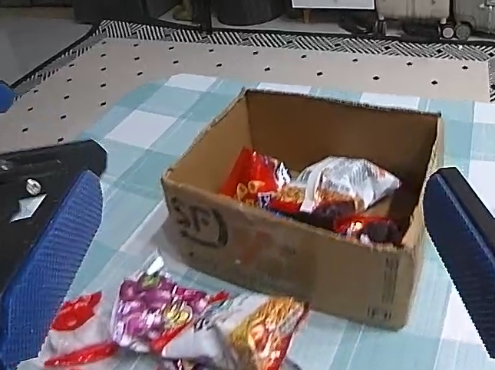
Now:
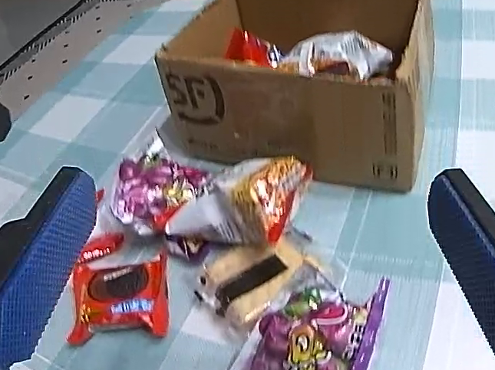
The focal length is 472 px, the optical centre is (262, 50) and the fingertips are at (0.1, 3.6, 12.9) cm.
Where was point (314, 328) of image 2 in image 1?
out of view
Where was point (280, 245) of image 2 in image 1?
out of view
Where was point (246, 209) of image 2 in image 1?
[243, 352]
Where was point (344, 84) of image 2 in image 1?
[349, 243]
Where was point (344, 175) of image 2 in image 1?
[339, 310]
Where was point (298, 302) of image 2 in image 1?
out of view
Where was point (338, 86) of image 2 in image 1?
[342, 244]
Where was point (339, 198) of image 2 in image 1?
[332, 329]
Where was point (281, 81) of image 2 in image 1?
[285, 228]
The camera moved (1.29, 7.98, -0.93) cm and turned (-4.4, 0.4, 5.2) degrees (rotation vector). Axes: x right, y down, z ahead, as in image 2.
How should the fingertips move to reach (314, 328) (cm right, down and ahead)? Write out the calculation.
Match in image 1: out of view, so can't triangulate
Estimated depth ~ 21.8 cm
Right of the camera ~ 2.7 cm
Down from the camera ~ 14.8 cm
Offset = (right, down, depth) - fingertips = (2.7, 14.8, 21.8) - (0.1, 3.6, 12.9) = (2.6, 11.2, 8.9) cm
Between the fingers? no
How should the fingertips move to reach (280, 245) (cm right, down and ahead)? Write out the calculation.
Match in image 1: out of view, so can't triangulate
Estimated depth ~ 31.9 cm
Right of the camera ~ 1.3 cm
Down from the camera ~ 14.1 cm
Offset = (right, down, depth) - fingertips = (1.3, 14.1, 31.9) - (0.1, 3.6, 12.9) = (1.2, 10.5, 19.0) cm
Between the fingers? no
